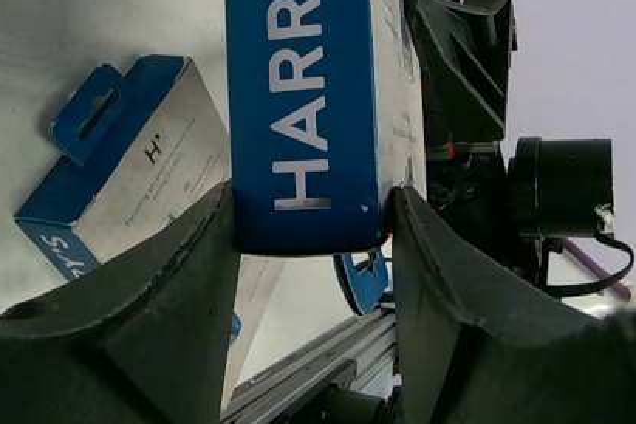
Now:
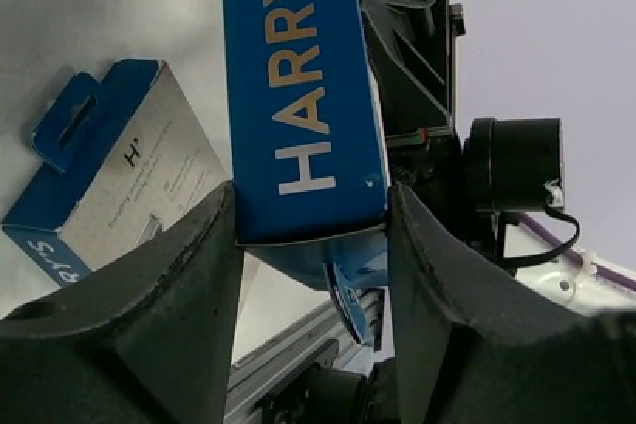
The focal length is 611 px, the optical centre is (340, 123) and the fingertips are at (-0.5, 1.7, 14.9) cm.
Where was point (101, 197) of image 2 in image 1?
[119, 193]
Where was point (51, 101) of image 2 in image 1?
[73, 92]
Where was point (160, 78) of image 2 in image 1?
[185, 73]
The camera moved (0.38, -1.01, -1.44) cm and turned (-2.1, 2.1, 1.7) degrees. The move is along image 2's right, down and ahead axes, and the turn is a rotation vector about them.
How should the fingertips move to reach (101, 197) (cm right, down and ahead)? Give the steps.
Match in image 1: (119, 193)
Lens distortion: small
With the camera's turn undone = (119, 193) rotated by (2.1, -2.1, -1.7) degrees = (96, 178)
Disparity in y = 178 − 197 = -19 px
Pixels from centre = 178 − 123 = 55 px
Depth = (focal length × move down − pixels from centre × move ahead) / disparity = (611 × (-1.01) − 55 × (-1.44)) / (-19) = (-617.11 − (-79.2)) / (-19) = -537.91 / (-19) = 28.3 cm
Right of the camera = (x − centre x) × depth / focal length = (101 − 340) × 28.3 / 611 = -11.1 cm
Down from the camera = (y − centre y) × depth / focal length = (197 − 123) × 28.3 / 611 = 3.4 cm
From the fingertips = (right, down, depth) − fingertips = (-11.1, 3.4, 28.3) − (-0.5, 1.7, 14.9) = (-10.6, 1.7, 13.4) cm
If I closed now, would that point be between the fingertips? no
